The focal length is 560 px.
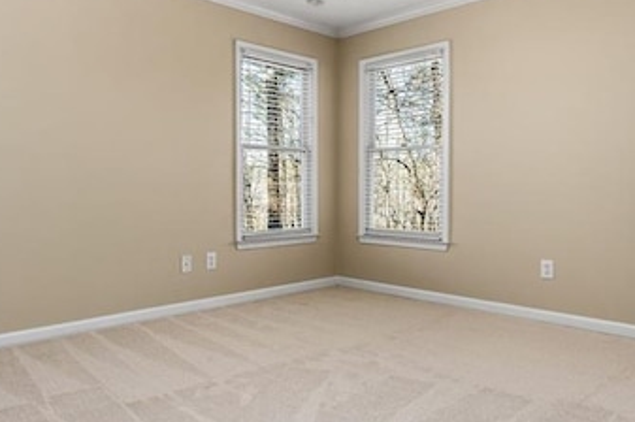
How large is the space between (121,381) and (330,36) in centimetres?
369

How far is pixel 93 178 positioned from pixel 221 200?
3.49ft

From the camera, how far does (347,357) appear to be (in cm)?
319

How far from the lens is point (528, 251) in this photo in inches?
162

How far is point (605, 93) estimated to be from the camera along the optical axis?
3712mm

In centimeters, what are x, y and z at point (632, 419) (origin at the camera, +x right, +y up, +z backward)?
(131, -86, -240)

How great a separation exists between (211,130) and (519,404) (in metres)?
2.89

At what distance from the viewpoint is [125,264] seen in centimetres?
384

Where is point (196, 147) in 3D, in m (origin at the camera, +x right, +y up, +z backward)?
(-0.92, 0.49, -4.24)

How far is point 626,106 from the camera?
11.9 feet

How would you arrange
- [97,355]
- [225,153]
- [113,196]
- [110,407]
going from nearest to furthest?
[110,407], [97,355], [113,196], [225,153]

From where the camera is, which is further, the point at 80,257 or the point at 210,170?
the point at 210,170

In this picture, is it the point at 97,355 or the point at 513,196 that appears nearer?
the point at 97,355

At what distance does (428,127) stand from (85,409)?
11.2 ft

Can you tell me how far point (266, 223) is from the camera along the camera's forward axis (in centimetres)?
484

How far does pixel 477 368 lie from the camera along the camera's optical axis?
3018 millimetres

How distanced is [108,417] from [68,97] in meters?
2.09

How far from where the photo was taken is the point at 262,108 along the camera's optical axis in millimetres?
4770

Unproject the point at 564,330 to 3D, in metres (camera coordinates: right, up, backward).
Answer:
(1.63, -0.79, -3.80)

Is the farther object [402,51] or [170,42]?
[402,51]

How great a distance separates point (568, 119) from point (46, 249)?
355cm

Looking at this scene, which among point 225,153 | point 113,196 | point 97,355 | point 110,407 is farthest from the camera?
point 225,153

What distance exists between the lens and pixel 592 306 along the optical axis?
3809 mm
